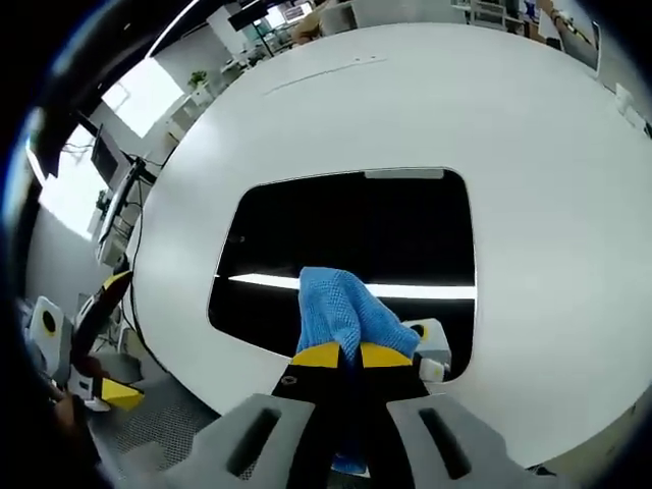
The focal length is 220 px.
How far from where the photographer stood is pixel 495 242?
0.401ft

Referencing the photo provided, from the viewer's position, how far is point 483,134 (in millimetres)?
157

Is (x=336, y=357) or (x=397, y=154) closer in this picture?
(x=336, y=357)

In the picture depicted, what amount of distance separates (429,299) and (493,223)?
0.251 ft

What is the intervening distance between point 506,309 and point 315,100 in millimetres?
350

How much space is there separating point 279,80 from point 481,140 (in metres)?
0.469

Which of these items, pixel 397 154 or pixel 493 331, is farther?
pixel 397 154

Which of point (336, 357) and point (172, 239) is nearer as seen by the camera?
point (336, 357)

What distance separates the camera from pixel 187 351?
17.6 centimetres

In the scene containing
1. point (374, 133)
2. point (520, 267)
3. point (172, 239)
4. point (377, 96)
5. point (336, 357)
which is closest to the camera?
point (336, 357)

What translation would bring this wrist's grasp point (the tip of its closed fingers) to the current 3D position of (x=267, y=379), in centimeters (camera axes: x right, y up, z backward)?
(-6.7, -4.9, -1.2)

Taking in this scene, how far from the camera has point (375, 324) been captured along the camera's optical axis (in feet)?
0.355

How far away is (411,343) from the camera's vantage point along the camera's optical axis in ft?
0.348

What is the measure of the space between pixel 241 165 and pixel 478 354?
327 mm

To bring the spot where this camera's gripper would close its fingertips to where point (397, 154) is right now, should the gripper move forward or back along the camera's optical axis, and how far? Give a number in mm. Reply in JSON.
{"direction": "forward", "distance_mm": 51}

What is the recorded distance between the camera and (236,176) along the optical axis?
0.831 feet

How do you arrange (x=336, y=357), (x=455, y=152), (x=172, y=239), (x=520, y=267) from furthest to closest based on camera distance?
(x=172, y=239) > (x=455, y=152) > (x=520, y=267) > (x=336, y=357)

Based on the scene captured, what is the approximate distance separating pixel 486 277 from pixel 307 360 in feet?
0.394

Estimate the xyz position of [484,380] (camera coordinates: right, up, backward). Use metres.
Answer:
(0.093, -0.085, -0.093)

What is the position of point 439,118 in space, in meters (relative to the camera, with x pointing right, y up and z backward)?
(0.110, 0.140, -0.182)

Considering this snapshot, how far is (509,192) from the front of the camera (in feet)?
0.427

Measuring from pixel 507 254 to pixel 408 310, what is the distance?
8.4 cm

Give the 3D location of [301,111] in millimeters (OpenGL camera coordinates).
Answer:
(-55, 204, -271)

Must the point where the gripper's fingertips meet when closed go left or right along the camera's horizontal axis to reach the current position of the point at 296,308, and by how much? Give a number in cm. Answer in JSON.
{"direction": "left", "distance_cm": 4.1}

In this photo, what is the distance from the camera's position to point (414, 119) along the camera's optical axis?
0.192m

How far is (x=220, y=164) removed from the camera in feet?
0.952

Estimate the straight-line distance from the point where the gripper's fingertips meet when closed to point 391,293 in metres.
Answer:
0.035
